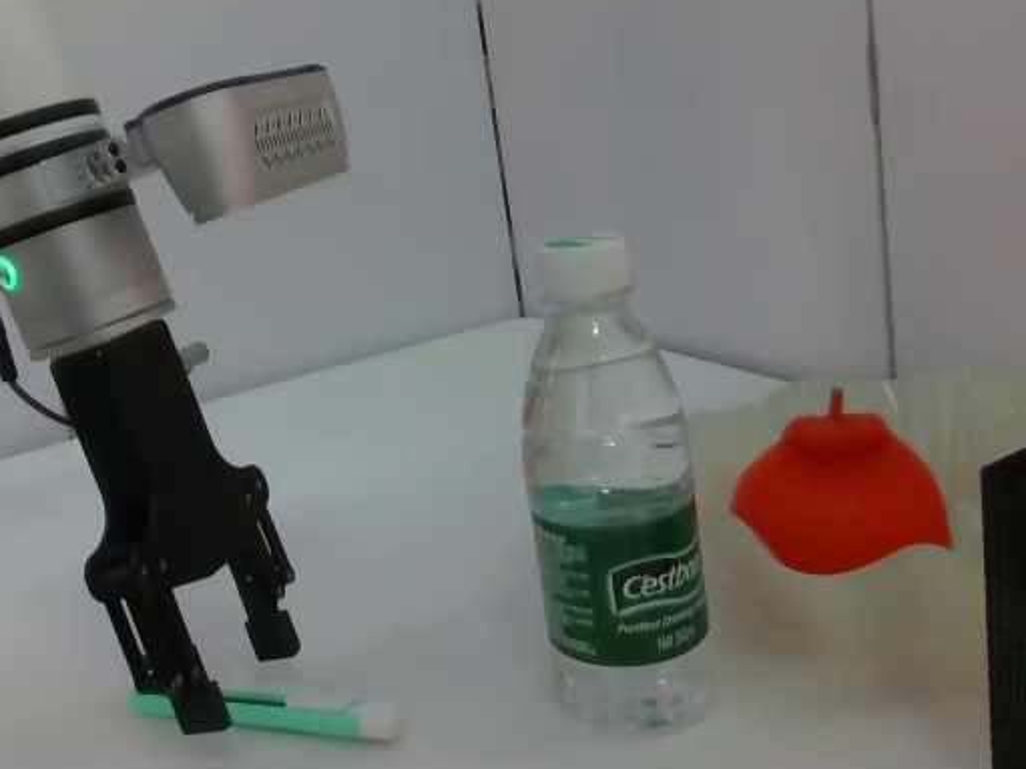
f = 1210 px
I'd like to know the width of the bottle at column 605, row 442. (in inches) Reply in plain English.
It measures about 2.2 in.
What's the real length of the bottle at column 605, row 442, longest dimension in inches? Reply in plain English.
Best guess, 7.0 in.
